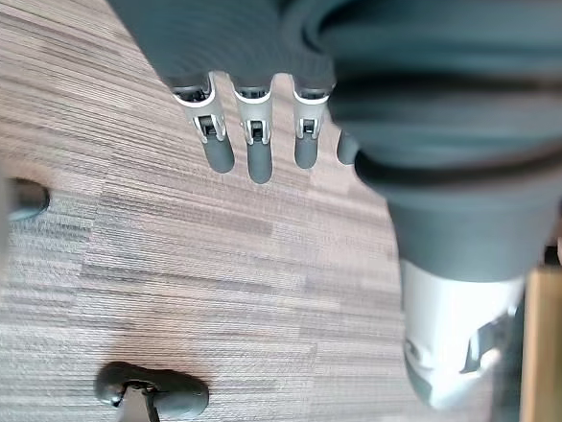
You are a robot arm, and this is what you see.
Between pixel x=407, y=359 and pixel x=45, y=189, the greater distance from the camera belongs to pixel x=45, y=189.
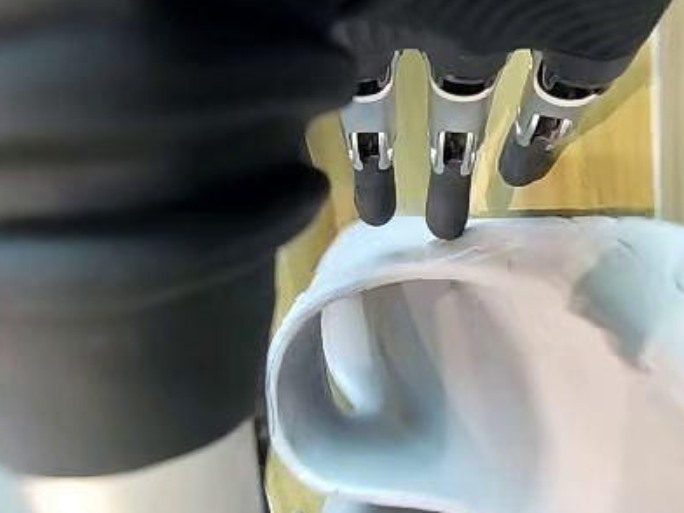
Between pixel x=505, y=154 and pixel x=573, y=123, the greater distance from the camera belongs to pixel x=505, y=154.
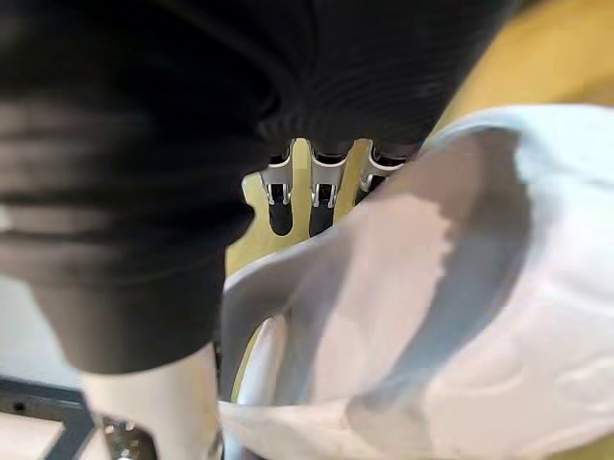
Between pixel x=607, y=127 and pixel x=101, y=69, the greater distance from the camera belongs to pixel x=607, y=127.
